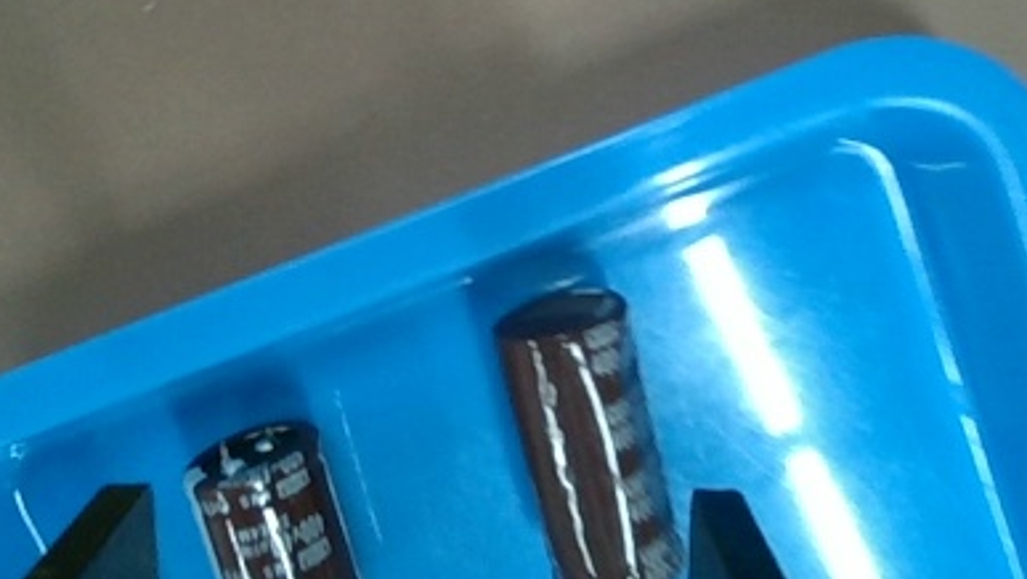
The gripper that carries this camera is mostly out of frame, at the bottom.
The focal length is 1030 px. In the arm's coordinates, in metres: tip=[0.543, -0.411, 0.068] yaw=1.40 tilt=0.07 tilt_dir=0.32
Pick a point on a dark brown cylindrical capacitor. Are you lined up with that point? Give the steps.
Dark brown cylindrical capacitor: at (261, 492)
Going straight down, the gripper lands at: (430, 391)
Error right in the picture ≈ -0.034 m
Error up in the picture ≈ -0.009 m
Picture right, in the arm's axes = (cos(yaw), sin(yaw)) = (cos(1.40), sin(1.40)) = (0.170, 0.985)
Picture up, in the arm's axes = (-sin(yaw), cos(yaw)) = (-0.985, 0.170)
Move = error right * picture right + error up * picture up = -0.034 * (0.170, 0.985) + (-0.009) * (-0.985, 0.170) = (0.003, -0.035) m
Goal = tip + move = (0.543, -0.411) + (0.003, -0.035) = (0.546, -0.446) m
Distance to move = sqrt(0.003^2 + (-0.035)^2) = 0.035 m
Lined up (within 0.02 m)? 0.035 >= 0.02, so no
